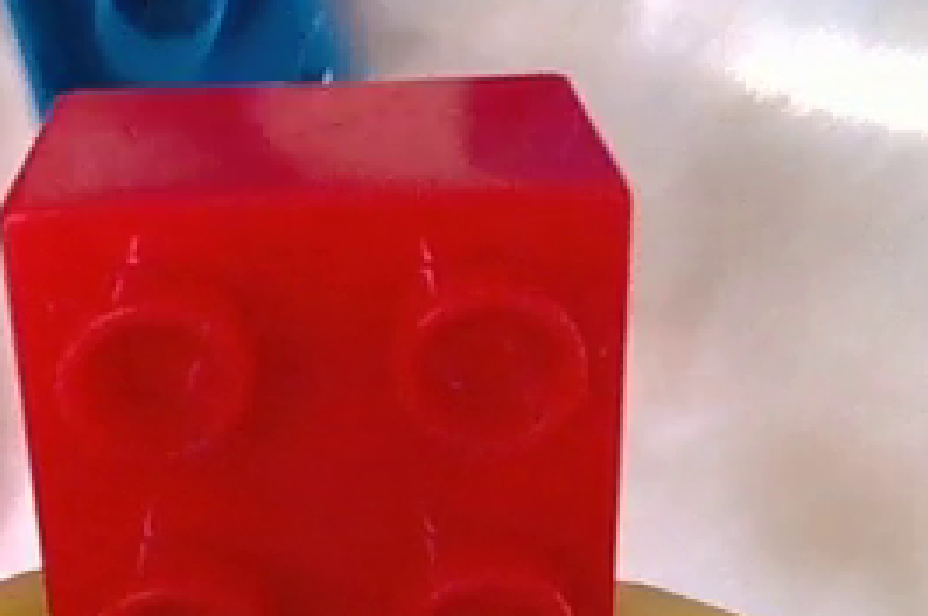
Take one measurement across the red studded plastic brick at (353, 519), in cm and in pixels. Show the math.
True span: about 3.0 cm
Edges: (40, 519), (614, 519)
Span in the image = 614 - 40 = 574 px
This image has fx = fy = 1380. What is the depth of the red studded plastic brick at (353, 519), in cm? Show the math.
Distance from the camera = focal length * true span / span in the image = 1380 * 3.0 / 574 = 7.2 cm
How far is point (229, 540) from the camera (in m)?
0.072
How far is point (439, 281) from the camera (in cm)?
6.8
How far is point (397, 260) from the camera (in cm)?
6.8
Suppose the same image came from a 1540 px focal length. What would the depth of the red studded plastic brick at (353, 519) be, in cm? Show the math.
Distance from the camera = focal length * true span / span in the image = 1540 * 3.0 / 574 = 8.0 cm
